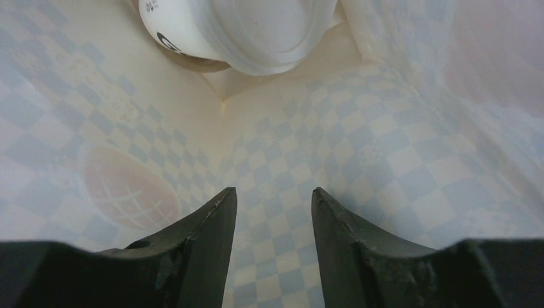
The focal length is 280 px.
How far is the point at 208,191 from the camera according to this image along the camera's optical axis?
0.208 m

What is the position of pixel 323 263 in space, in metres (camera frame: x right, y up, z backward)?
(0.020, -0.044, -0.114)

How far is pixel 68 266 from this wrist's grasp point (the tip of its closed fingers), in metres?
0.117

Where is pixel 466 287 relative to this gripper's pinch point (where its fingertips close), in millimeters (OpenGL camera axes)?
(25, 2, 115)

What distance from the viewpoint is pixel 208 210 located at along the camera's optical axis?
0.354 ft

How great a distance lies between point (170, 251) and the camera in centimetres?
6.5

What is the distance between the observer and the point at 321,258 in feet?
0.398

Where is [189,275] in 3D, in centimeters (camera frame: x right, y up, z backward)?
(-2.2, -3.1, -7.2)

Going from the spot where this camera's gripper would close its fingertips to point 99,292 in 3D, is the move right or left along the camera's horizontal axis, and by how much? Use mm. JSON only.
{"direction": "left", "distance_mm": 26}

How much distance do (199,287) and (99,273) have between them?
45mm

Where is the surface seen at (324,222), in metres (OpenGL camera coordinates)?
(0.020, -0.026, -0.112)

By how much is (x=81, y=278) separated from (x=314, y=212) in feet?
0.374

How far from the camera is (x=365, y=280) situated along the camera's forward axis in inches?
2.42

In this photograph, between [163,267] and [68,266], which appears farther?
[163,267]

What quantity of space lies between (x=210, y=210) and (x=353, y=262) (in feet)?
0.196

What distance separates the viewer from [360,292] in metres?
0.066

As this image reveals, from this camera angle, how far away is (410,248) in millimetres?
71

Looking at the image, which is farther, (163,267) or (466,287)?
(163,267)

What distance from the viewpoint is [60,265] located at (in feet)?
0.112

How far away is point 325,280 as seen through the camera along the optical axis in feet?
0.364

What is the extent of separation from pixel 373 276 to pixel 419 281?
1.3cm
